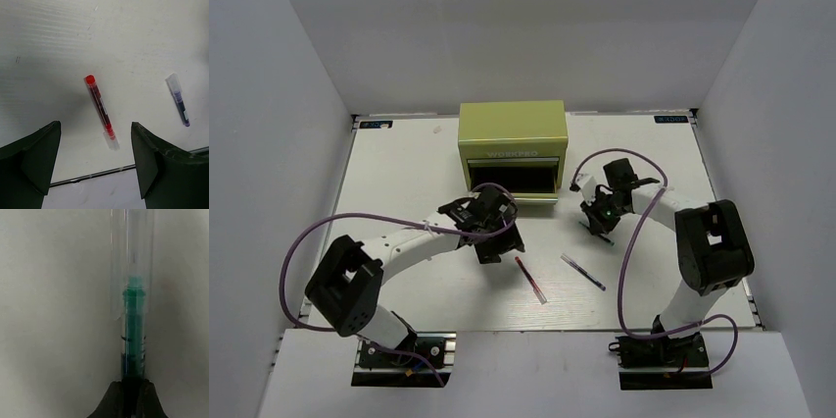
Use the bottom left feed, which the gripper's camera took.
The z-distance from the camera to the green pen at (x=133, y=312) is 13 cm.
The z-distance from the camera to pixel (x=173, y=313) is 13 cm.
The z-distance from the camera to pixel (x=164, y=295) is 13 cm.
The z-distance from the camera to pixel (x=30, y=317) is 15 cm.
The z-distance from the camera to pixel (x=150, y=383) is 14 cm.
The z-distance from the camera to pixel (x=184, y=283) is 13 cm.
